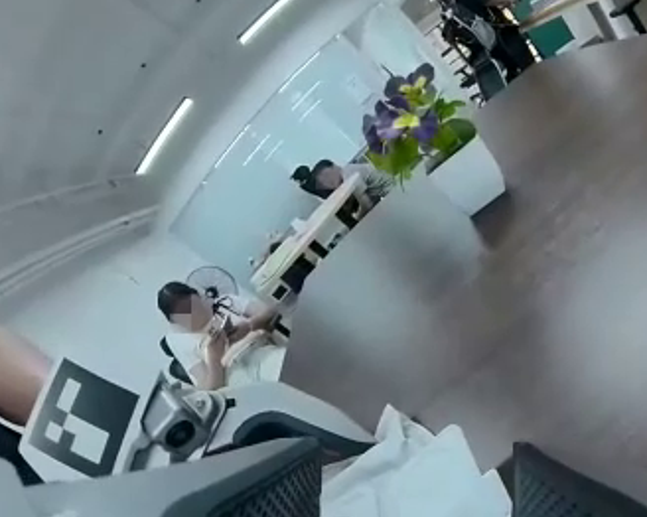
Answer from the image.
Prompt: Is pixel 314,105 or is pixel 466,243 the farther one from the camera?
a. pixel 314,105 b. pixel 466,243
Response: a.

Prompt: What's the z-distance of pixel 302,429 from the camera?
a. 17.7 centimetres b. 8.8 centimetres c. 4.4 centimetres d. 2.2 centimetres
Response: a.

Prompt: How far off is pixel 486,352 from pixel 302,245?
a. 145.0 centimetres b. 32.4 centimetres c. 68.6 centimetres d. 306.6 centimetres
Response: a.

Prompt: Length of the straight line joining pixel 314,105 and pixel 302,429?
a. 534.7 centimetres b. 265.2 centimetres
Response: a.

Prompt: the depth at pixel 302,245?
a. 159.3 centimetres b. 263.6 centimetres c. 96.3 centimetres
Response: a.

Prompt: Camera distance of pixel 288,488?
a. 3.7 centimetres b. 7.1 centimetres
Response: b.

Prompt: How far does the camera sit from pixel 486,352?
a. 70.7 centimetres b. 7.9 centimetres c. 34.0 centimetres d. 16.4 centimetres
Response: d.

